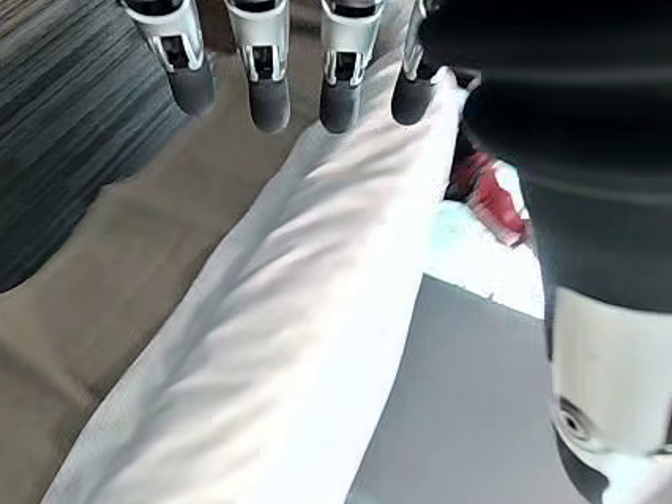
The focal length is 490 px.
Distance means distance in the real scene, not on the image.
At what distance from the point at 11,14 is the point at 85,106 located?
0.170m

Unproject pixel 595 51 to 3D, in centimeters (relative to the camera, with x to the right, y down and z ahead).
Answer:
(2.8, -2.2, 5.2)

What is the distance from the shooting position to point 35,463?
1.385 ft

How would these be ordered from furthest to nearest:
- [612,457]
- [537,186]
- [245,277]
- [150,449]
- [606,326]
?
[245,277], [150,449], [612,457], [606,326], [537,186]

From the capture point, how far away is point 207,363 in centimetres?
44.2

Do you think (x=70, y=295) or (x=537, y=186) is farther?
(x=70, y=295)

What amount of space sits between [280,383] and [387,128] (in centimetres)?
35.7

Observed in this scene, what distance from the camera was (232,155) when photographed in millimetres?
633

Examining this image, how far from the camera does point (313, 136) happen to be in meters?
0.636

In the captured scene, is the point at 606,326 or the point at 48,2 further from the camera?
the point at 48,2

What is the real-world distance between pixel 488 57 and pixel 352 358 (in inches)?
19.52

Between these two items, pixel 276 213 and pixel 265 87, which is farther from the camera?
pixel 276 213

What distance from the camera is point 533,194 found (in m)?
0.072

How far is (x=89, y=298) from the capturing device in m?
0.509

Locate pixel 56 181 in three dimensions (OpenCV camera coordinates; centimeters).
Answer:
(-44.1, -11.2, 77.8)

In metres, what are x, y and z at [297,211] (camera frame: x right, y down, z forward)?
(-0.043, -0.045, 0.533)

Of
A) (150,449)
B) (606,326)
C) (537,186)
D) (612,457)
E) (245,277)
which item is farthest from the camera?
(245,277)

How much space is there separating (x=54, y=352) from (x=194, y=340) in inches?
5.35

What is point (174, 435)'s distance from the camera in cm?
40.4

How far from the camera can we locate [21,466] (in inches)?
16.57

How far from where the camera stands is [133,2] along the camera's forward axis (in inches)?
4.06

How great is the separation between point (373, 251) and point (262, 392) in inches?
7.61

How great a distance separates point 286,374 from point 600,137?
42.4cm
